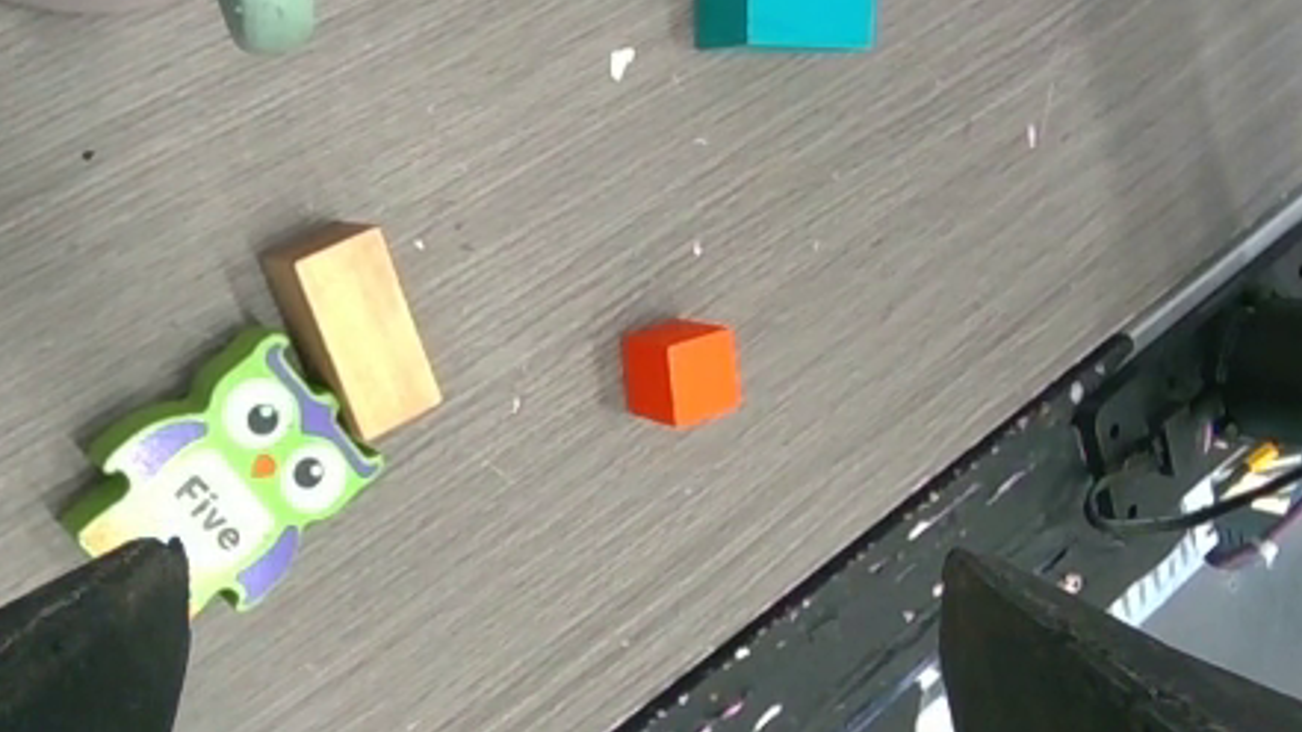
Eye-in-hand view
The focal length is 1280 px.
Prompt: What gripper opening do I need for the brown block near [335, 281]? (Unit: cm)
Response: 2.8 centimetres

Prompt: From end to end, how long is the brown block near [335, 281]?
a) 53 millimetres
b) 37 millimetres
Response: a

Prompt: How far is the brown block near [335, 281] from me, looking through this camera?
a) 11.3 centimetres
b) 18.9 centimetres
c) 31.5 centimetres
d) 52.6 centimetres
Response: c

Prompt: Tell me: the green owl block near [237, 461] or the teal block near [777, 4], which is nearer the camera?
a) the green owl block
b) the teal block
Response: a

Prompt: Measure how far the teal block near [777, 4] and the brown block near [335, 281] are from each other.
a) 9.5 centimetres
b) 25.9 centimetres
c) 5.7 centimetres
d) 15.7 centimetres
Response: d

